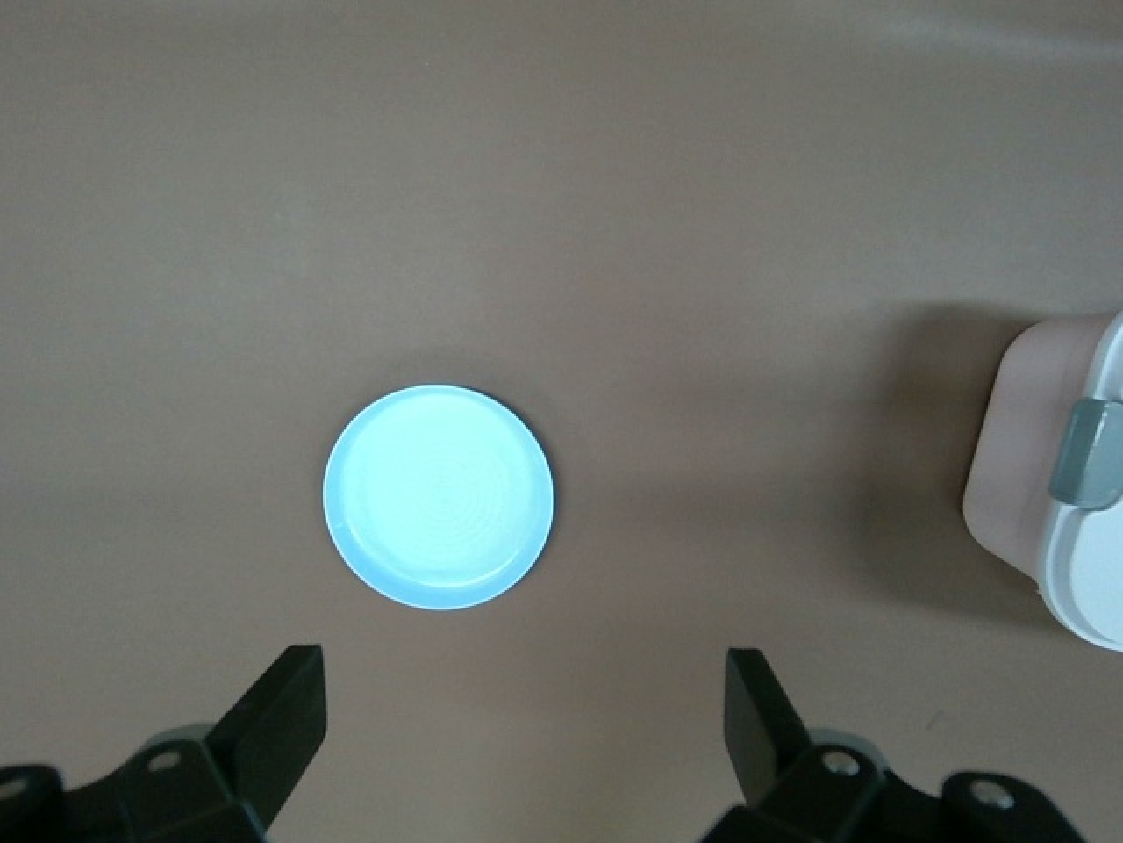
The width of the blue plate is 18.6 cm.
Relative to the camera, the blue plate sits at a depth of 55.9 cm.
